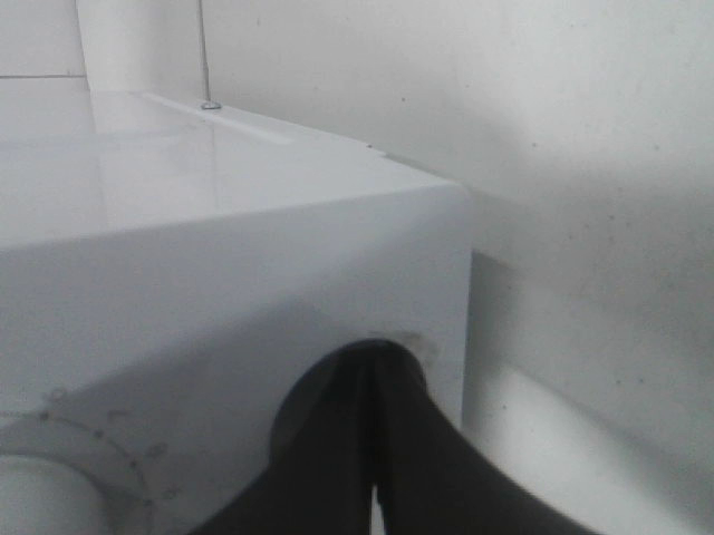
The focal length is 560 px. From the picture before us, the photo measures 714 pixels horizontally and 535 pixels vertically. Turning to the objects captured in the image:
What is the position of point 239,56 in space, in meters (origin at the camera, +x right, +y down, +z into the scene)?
(-0.054, -0.088, 0.257)

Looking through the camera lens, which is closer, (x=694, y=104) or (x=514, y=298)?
(x=694, y=104)

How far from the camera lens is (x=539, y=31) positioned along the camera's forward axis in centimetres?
11.0

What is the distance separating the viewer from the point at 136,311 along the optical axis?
0.263 ft

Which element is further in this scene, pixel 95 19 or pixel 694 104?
pixel 95 19

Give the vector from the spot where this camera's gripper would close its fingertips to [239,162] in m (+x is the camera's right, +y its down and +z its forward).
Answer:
(-0.027, -0.051, 0.006)

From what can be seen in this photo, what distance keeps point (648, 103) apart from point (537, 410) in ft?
0.220

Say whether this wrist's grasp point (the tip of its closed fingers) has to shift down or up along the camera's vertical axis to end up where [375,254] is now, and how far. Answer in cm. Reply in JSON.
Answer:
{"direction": "up", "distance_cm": 3.0}

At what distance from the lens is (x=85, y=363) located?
7.8 centimetres

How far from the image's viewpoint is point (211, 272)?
0.278 feet

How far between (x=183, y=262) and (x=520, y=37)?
8.1 centimetres

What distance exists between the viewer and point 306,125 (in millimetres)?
205

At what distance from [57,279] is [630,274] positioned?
0.298 ft

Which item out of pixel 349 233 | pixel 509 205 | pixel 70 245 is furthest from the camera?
pixel 509 205

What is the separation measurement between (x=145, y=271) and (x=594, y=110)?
3.19 inches

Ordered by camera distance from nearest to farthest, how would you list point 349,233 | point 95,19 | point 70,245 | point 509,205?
point 70,245 < point 349,233 < point 509,205 < point 95,19

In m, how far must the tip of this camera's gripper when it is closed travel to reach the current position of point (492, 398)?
0.035

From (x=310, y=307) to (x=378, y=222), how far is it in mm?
19

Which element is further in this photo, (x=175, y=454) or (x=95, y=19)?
(x=95, y=19)

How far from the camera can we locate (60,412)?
3.09 inches

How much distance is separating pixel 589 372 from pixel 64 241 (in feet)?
0.308

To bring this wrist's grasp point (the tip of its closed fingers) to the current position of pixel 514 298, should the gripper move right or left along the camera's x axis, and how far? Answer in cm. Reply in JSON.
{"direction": "right", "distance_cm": 3.5}

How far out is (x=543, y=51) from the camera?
109 millimetres

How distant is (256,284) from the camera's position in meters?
0.089

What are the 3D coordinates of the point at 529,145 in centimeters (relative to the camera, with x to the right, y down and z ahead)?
(3.5, -2.1, 11.5)

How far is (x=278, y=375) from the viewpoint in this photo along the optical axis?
0.095 m

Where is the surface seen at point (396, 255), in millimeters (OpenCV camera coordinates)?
(7, 2, 101)
